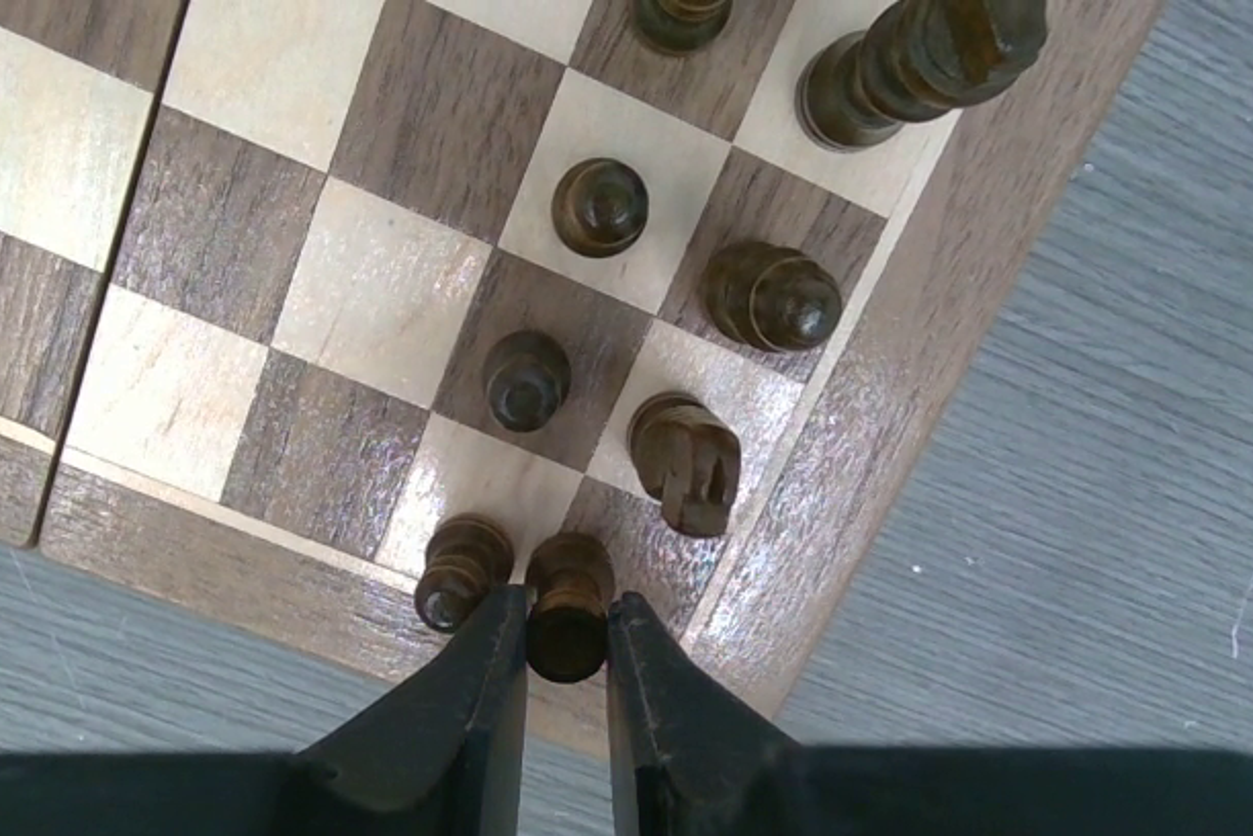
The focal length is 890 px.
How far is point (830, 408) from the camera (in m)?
0.16
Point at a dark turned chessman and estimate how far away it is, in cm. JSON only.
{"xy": [944, 52], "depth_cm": 10.0}
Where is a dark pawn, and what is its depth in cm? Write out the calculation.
Pixel: (768, 291)
Edge pixels: (754, 347), (787, 248)
Size in the image = sqrt((787 - 754)^2 + (347 - 248)^2) = 104 px
Real size ≈ 1.4 cm
Depth = focal length * real size / size in the image = 890 * 1.4 / 104 = 12.0 cm
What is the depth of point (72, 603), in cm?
19.3
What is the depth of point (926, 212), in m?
0.15
